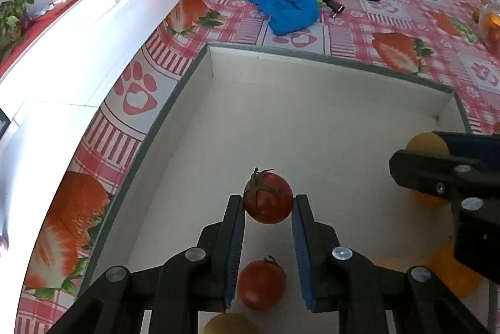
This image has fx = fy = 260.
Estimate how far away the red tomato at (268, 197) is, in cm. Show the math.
Physical span ≈ 2.2 cm
Endpoints: (255, 220), (281, 176)
Apparent span = √((281 − 255)² + (220 − 176)²) = 51 px
Depth = focal length × physical span ÷ apparent span = 260 × 2.2 ÷ 51 = 11.2 cm
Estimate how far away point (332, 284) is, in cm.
6.7
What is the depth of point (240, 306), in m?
0.115
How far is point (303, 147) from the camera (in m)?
0.178
